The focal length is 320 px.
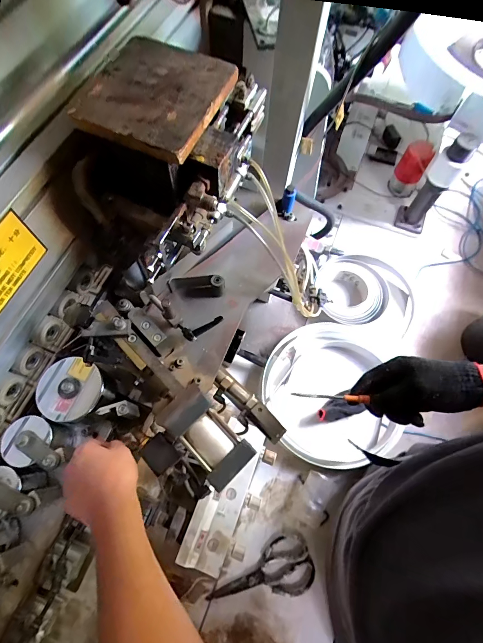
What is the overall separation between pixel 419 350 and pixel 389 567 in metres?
1.316

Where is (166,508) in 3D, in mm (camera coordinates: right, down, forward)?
(-164, 413, 716)

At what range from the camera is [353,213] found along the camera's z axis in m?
1.026

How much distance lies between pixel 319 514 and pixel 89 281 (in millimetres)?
694

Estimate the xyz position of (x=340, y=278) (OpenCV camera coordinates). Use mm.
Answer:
(292, -129, 962)

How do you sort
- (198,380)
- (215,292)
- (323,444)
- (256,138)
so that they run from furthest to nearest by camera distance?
1. (323,444)
2. (256,138)
3. (215,292)
4. (198,380)

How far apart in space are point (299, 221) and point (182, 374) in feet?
1.318

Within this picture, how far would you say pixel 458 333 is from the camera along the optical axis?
4.929ft

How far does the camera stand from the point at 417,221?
1.010 meters

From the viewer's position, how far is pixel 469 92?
766mm

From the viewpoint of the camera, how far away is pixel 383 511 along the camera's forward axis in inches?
12.69

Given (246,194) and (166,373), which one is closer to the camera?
(166,373)

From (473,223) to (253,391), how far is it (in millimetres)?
1481

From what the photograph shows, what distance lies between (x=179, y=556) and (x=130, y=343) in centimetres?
47.1

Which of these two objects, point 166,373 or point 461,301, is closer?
point 166,373

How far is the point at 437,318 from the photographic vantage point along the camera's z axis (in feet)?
4.878

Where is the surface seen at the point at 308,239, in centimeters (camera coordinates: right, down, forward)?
(19.5, -23.7, 94.0)

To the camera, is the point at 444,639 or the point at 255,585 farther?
the point at 255,585

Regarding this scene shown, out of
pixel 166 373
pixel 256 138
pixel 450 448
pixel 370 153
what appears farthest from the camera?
pixel 370 153

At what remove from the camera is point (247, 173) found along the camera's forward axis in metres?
0.534

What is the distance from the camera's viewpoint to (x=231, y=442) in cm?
47.0

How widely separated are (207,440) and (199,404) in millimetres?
52

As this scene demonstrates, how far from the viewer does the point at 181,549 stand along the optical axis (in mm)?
655
